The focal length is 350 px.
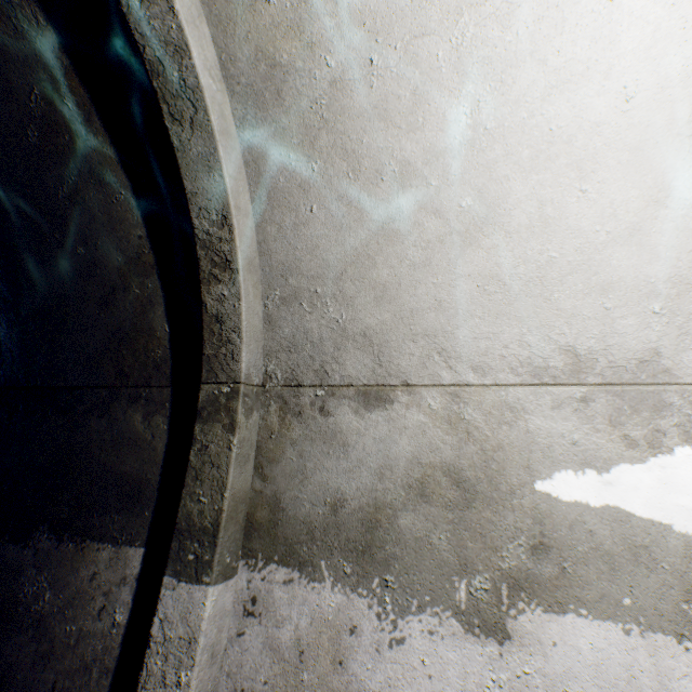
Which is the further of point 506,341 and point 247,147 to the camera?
point 247,147

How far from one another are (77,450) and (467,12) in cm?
320

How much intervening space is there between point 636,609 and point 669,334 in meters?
1.17

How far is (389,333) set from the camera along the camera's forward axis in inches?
75.6

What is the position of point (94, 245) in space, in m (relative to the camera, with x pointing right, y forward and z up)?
(-1.70, 2.34, 0.68)

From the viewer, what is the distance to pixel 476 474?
1.66m

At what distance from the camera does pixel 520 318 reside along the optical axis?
1.76 meters

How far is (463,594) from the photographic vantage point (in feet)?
4.95

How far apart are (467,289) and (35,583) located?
295cm

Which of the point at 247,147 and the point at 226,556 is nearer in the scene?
the point at 226,556

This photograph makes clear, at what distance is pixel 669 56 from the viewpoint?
142cm

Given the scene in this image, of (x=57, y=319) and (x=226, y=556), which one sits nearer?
(x=226, y=556)

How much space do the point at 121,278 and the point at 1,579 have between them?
1933 millimetres

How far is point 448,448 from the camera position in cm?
173

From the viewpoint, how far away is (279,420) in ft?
6.54

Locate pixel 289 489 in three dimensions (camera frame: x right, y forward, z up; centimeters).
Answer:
(-30, 185, -77)

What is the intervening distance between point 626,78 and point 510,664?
248 cm

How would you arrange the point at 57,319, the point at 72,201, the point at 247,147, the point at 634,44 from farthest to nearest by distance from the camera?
the point at 57,319 > the point at 72,201 > the point at 247,147 > the point at 634,44

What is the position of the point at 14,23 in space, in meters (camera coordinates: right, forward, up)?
(-1.71, 1.78, 1.66)

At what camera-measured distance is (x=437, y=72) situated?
1598 mm

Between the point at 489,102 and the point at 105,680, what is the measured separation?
132 inches

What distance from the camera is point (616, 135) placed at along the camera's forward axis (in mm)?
1554

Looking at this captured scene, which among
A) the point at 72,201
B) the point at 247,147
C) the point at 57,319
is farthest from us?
the point at 57,319
